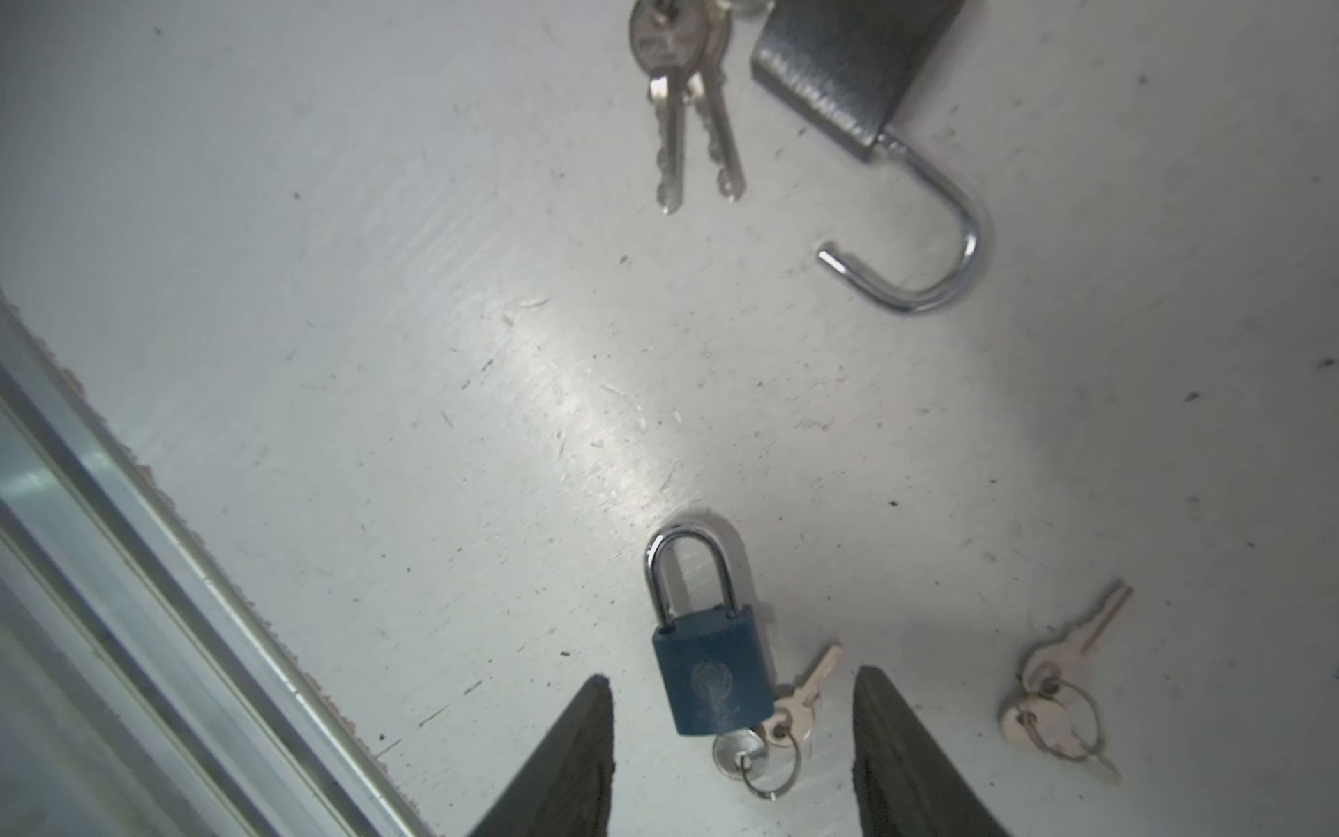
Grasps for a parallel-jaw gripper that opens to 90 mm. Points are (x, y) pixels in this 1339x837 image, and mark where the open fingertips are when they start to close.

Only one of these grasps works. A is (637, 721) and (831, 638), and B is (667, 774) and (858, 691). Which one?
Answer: A

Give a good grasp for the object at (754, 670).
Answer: [[627, 670], [809, 624]]

